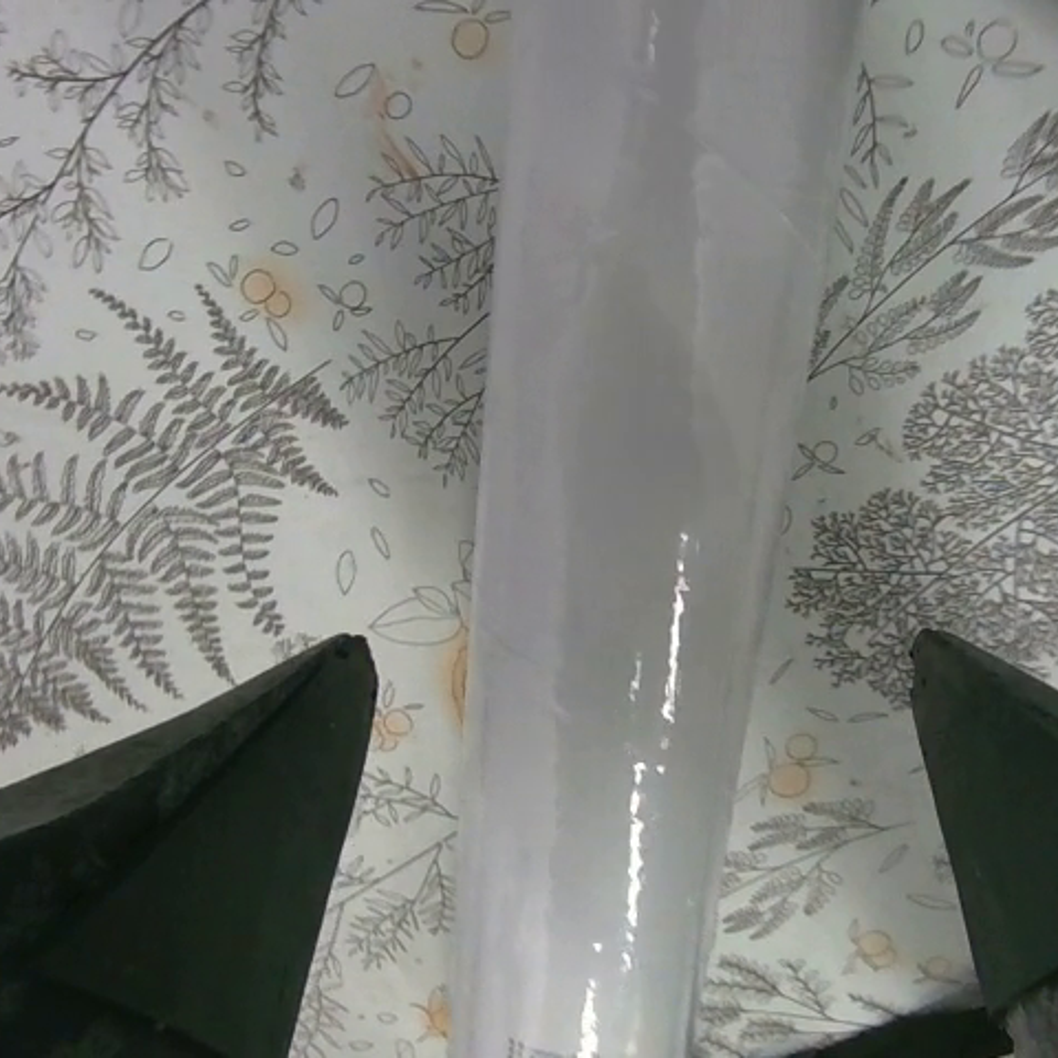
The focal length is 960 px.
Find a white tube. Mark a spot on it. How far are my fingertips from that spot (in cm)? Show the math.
Where the fingertips would meet: pixel (640, 657), depth ≈ 14.9 cm
White tube: pixel (679, 93), depth ≈ 16.5 cm
Ahead = object depth - fingertip depth = 16.5 - 14.9 = 1.6 cm
Right of the fingertips ≈ 0.7 cm
Down from the fingertips ≈ -9.6 cm
Distance = √(ahead² + right² + down²) = √(1.6² + 0.7² + (-9.6)²) = 9.8 cm
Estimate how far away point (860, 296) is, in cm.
22.5
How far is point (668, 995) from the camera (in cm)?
22.8
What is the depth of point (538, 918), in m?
0.21
